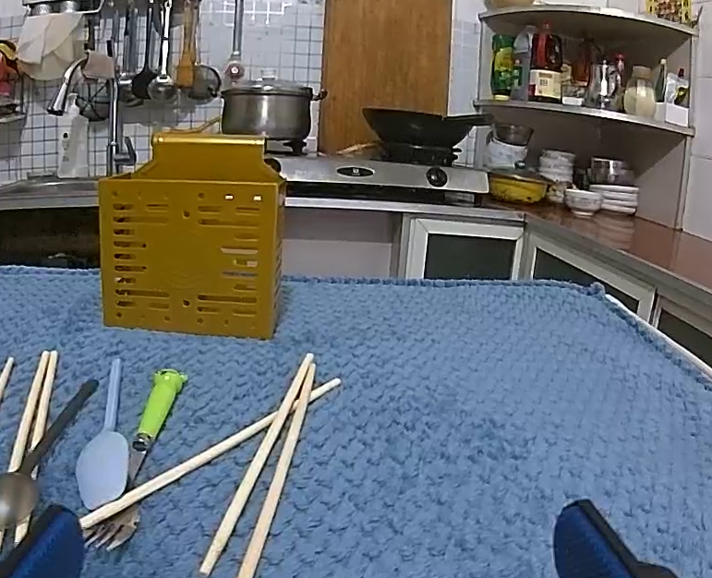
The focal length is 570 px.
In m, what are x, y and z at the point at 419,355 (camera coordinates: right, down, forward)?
(0.053, 0.054, 0.468)

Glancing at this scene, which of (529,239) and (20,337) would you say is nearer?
(20,337)

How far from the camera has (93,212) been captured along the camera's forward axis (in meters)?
1.311

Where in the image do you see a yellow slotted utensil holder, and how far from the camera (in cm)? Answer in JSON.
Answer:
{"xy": [192, 255], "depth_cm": 45.2}

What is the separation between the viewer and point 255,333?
18.52 inches

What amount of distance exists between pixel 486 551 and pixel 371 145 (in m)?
1.704

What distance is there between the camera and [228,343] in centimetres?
45.2

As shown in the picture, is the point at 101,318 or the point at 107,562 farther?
the point at 101,318

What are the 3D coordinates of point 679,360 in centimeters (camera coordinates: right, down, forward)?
(32.3, 6.4, 49.8)

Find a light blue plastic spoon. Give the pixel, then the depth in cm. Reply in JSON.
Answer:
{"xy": [104, 463], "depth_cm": 25.5}

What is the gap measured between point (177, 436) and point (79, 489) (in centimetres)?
8.0

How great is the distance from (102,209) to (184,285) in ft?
0.314

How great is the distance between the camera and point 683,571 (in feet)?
0.733

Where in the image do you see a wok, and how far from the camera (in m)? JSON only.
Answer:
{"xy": [412, 126], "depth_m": 1.508}

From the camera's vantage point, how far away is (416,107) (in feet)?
6.064

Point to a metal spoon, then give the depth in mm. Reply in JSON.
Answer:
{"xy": [19, 481], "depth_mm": 232}

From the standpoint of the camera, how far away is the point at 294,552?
0.760ft

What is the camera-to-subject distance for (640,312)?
0.947 m

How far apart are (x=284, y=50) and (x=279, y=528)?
177.5 cm

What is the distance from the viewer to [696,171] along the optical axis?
148.1 cm

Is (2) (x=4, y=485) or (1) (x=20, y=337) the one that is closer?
(2) (x=4, y=485)

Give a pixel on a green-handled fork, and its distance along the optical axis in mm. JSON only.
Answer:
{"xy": [155, 412], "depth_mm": 320}
